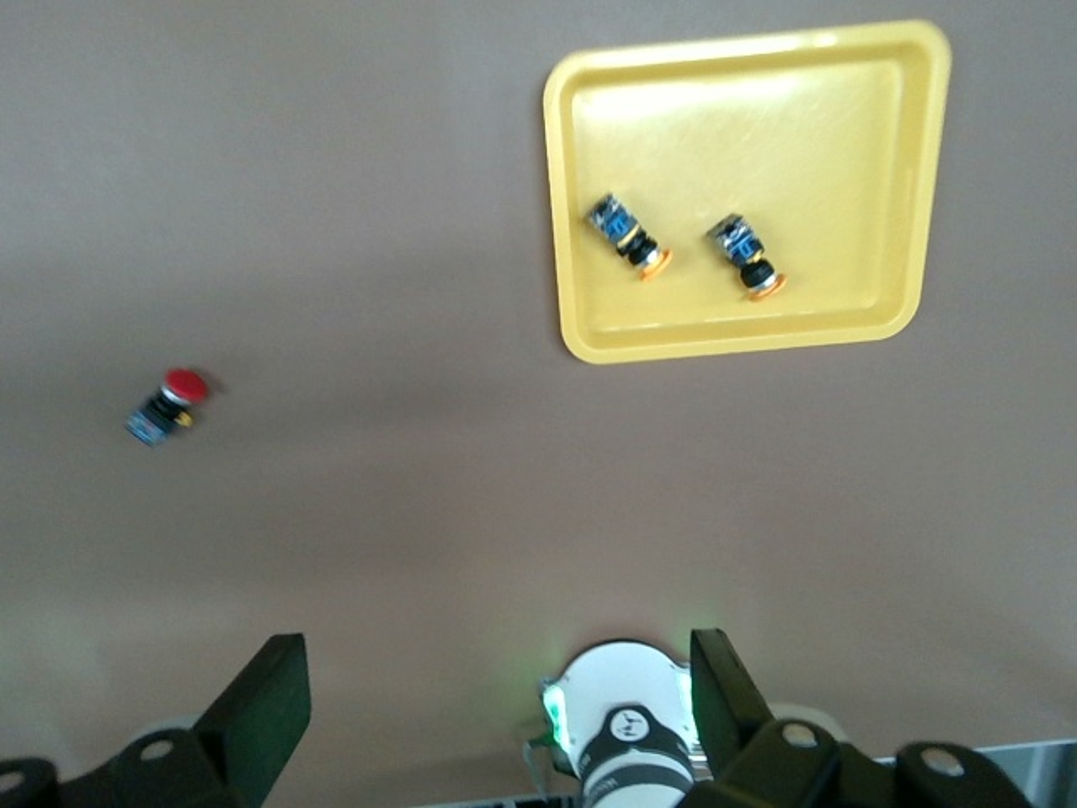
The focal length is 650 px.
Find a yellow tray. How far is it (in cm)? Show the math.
Position in the image: (805, 133)
Opposite edges: (552, 210), (934, 176)
Size in pixels = sqrt((934 - 552)^2 + (210 - 176)^2) = 384 px
Physical size ≈ 33.4 cm
Depth = focal length * physical size / size in pixels = 650 * 33.4 / 384 = 56.5 cm
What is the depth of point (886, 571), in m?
0.737
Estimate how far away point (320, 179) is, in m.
0.577
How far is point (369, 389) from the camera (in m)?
0.650
